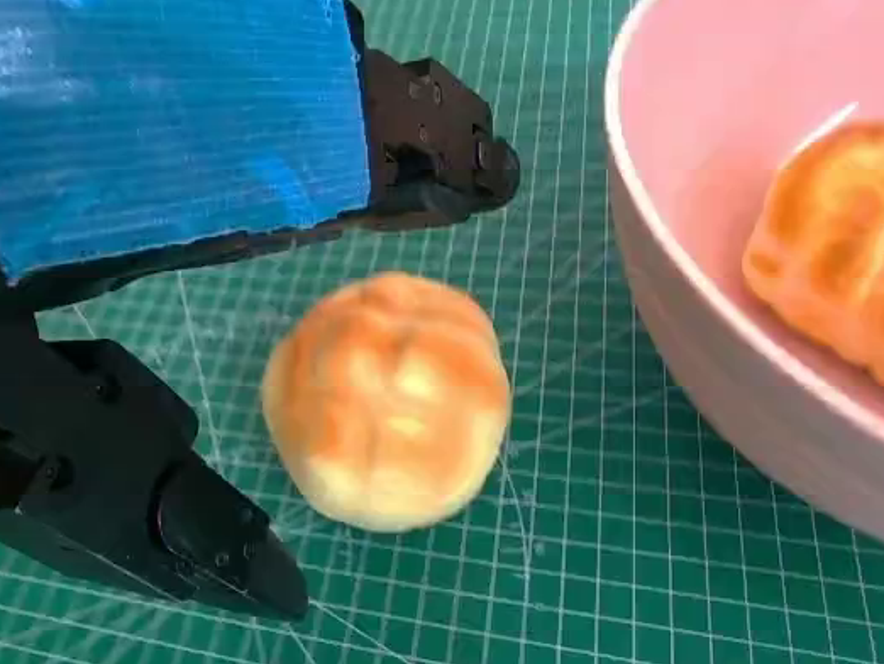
What's the camera's distance to the round bread roll located at 388,400? (Unit: centimetres) Tell me briefly.

17.5 cm.

From this photo, how wide is the round bread roll located at 388,400? (Unit: centimetres) Tell me briefly.

Around 7.0 cm across.

What depth does the camera see the green mat located at 591,636 at? (Unit: centimetres) Tell me briefly.

18.0 cm.

